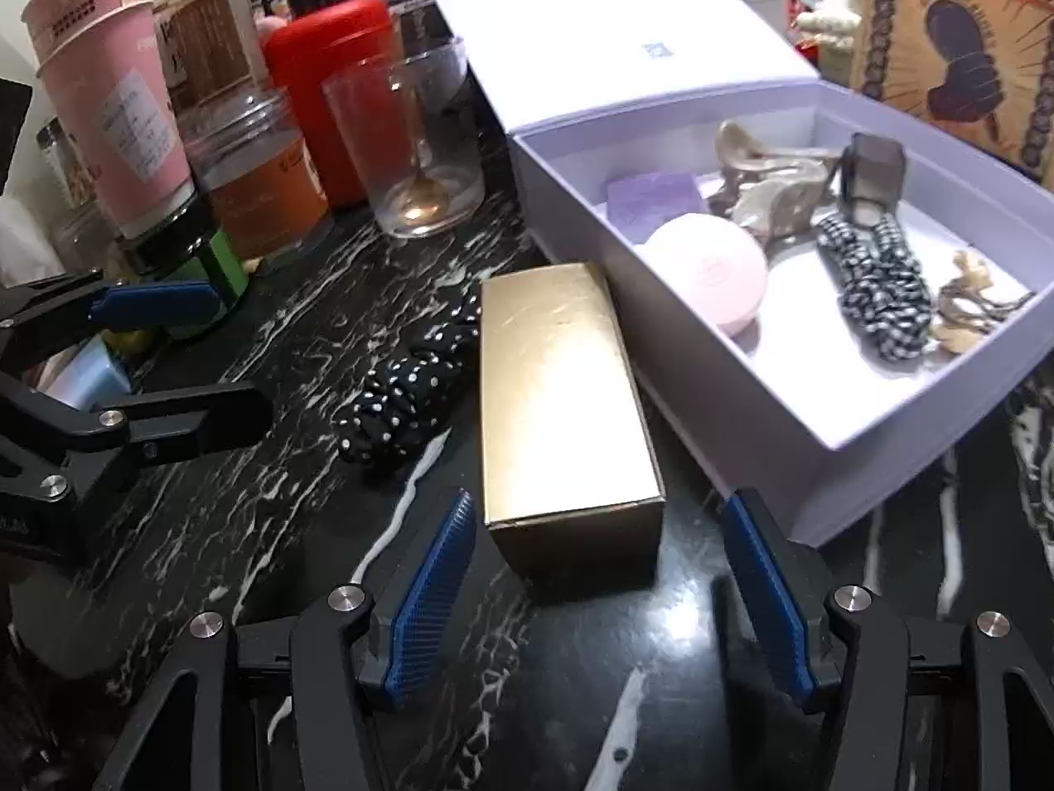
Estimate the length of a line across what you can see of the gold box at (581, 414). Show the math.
Real size ≈ 4.3 cm
Edges: (481, 427), (640, 407)
Apparent size = √((640 - 481)² + (427 - 407)²) = 160 px
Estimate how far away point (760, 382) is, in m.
0.112
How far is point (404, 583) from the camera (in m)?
0.081
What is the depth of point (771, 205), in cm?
20.9
